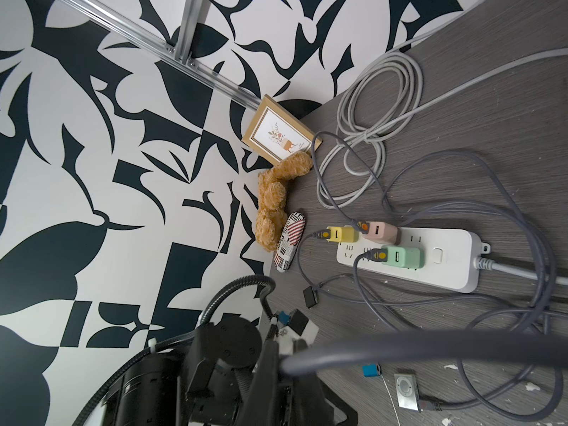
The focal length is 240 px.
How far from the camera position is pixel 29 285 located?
0.515 metres

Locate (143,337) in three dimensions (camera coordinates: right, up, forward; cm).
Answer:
(-36.2, -30.1, 61.8)

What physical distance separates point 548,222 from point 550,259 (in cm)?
4.0

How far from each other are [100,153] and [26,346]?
0.417 metres

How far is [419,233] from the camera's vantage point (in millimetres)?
351

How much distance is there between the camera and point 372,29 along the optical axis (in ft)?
1.638

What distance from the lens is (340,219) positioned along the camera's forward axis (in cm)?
53.6

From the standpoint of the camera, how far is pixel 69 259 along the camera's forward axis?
55.2 centimetres

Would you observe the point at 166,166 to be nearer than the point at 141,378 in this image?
No

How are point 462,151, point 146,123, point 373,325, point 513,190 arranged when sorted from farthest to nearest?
point 146,123 > point 373,325 > point 462,151 > point 513,190

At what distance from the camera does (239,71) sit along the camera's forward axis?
27.33 inches

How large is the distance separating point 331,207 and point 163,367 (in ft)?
1.381

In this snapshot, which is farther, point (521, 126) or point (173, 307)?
point (173, 307)

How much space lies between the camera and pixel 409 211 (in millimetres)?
402

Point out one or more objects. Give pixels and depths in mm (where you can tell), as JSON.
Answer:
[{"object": "grey cable", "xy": [438, 351]}, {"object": "power strip", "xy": [438, 265], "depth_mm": 317}]

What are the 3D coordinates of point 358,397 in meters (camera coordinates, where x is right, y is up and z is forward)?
(0.127, -0.291, 0.399)

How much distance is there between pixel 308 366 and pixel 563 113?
1.326 feet

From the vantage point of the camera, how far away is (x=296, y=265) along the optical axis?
639mm
